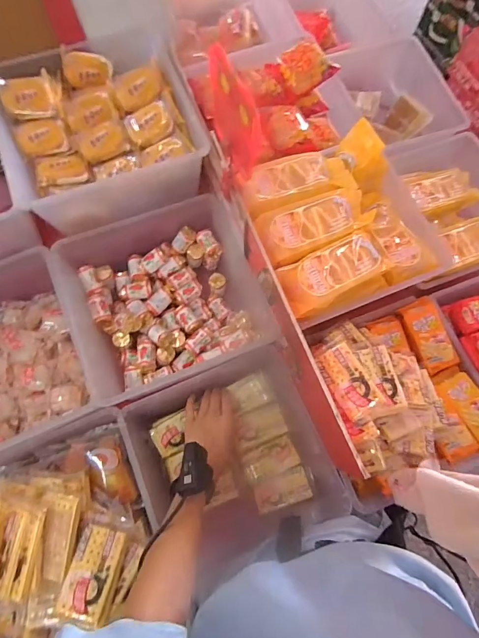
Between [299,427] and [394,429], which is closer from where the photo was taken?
[394,429]

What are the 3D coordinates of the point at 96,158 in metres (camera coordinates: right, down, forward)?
(-0.235, -0.264, 0.606)

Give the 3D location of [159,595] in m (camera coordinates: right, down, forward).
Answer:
(-0.082, 0.283, 0.377)

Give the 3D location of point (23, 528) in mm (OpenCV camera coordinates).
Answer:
(-271, 263, 463)

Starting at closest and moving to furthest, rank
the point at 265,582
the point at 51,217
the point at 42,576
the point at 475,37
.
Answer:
the point at 265,582 → the point at 42,576 → the point at 51,217 → the point at 475,37

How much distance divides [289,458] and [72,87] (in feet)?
2.481

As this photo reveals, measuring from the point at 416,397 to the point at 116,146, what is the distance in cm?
63.4

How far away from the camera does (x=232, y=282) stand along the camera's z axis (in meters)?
0.700

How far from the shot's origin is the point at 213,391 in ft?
2.189

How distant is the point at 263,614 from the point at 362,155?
64.3cm

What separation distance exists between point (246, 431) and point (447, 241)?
52.3cm

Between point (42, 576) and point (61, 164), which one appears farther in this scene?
point (61, 164)

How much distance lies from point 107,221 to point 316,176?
363 mm

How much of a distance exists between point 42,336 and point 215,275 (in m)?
0.316

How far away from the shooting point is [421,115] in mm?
863

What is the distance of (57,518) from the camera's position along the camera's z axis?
0.492 metres

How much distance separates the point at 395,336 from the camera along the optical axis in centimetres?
65.9

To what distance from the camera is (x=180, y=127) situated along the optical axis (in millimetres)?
600

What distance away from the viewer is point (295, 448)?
2.247 feet

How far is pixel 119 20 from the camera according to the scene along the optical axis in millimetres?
581

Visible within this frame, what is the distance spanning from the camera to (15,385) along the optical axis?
610 millimetres

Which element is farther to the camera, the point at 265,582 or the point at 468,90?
the point at 468,90

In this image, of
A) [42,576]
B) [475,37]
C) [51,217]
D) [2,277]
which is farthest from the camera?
[475,37]
